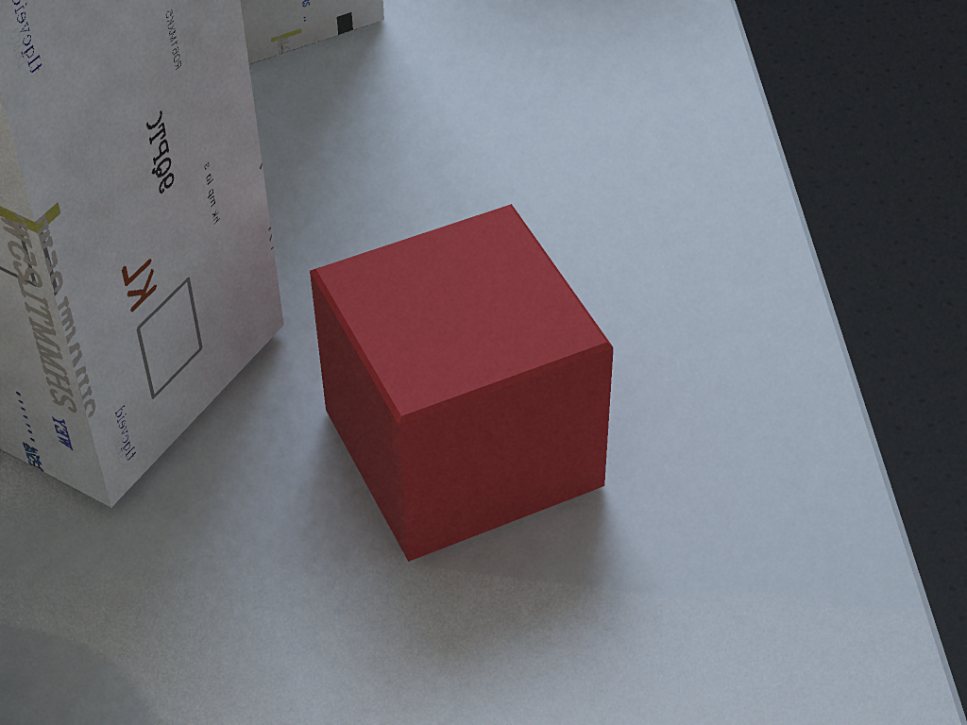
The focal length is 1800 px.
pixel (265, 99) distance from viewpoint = 491 millimeters
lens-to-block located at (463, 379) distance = 358 millimeters
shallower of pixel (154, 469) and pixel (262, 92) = Pixel (154, 469)
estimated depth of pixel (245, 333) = 414 millimeters
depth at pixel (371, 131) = 481 millimeters
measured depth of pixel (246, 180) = 388 millimeters
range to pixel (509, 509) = 388 millimeters
